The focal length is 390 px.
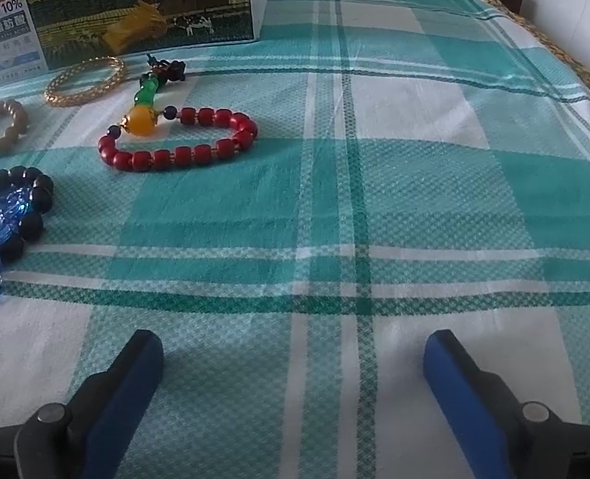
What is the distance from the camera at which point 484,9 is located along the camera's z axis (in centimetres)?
36.0

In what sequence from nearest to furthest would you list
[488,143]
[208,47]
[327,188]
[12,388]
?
1. [12,388]
2. [327,188]
3. [488,143]
4. [208,47]

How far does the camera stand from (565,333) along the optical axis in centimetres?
11.9

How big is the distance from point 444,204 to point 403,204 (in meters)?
0.019

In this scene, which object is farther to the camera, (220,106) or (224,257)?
(220,106)

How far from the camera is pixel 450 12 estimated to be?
348 millimetres

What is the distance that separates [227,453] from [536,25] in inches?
116.10

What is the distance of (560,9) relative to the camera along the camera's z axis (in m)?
1.666

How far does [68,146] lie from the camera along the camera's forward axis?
0.633 ft

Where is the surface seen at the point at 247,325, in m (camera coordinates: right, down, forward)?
(-0.016, 0.029, 0.126)

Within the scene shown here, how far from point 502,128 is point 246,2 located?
7.96 inches

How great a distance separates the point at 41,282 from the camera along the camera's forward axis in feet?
0.438

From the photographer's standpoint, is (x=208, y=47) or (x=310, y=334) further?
(x=208, y=47)

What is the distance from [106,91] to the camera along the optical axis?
9.13 inches

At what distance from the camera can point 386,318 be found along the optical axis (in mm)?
127

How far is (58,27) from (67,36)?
0.040ft

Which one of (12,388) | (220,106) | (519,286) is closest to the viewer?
(12,388)

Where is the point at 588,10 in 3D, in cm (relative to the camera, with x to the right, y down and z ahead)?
(169.1, -128.9, 141.7)

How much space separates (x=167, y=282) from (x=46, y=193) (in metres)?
0.082

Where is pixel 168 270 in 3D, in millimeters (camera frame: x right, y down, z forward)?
(-47, 12, 139)

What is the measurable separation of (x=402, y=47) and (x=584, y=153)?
0.163 meters

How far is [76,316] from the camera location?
0.411ft
